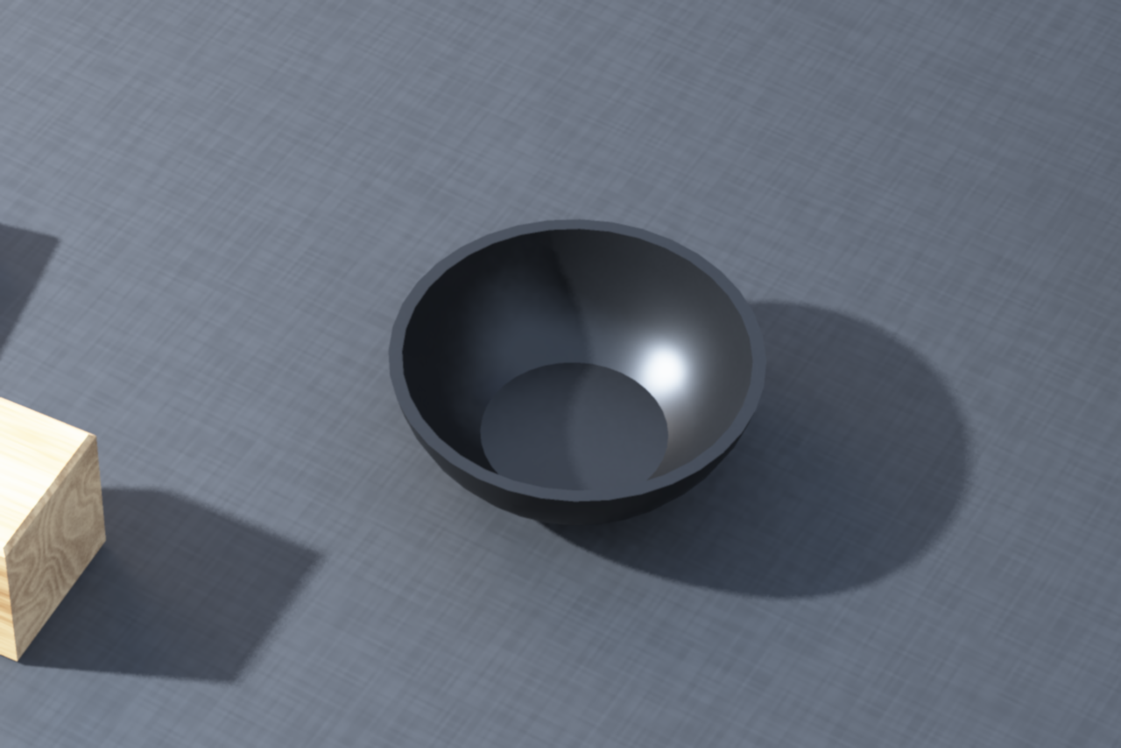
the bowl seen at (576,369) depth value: 38 inches
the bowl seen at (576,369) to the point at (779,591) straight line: 3 inches
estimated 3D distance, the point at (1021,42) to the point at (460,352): 7 inches
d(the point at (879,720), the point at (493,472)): 4 inches
